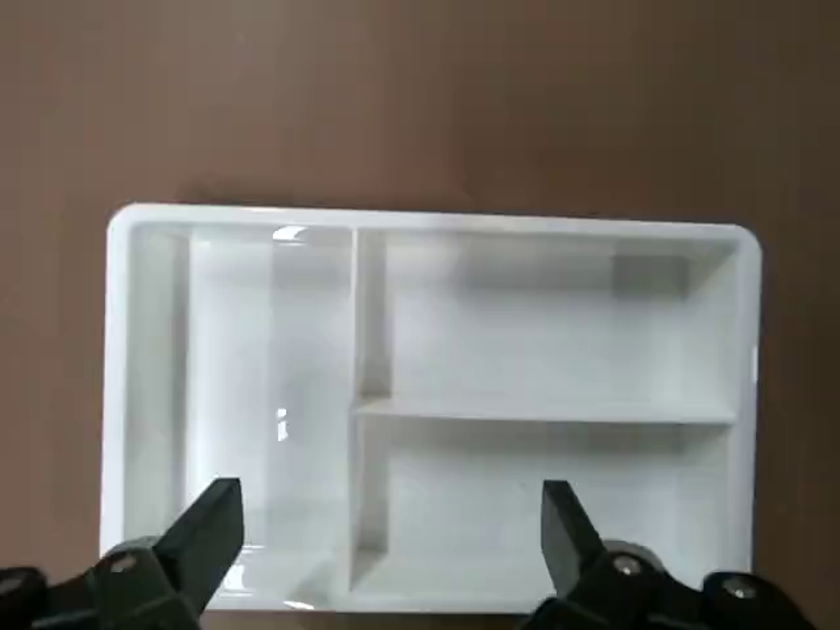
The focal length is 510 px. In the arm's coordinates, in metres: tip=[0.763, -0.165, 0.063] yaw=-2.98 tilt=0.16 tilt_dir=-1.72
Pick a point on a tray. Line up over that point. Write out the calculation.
Tray: at (551, 420)
Where the gripper would land: (398, 446)
Gap right in the image ≈ 0.064 m
Gap up in the image ≈ 0.012 m
Image right, in the arm's axes = (cos(yaw), sin(yaw)) = (cos(-2.98), sin(-2.98)) = (-0.987, -0.161)
Image up, in the arm's axes = (-sin(yaw), cos(yaw)) = (0.161, -0.987)
Move = gap right · image right + gap up · image up = 0.064 · (-0.987, -0.161) + 0.012 · (0.161, -0.987) = (-0.061, -0.022) m
New position = tip + move = (0.763, -0.165) + (-0.061, -0.022) = (0.702, -0.187) m
Distance to move = √((-0.061)² + (-0.022)²) = 0.065 m
Already lined up (within 0.02 m)? 0.065 ≥ 0.02, so no
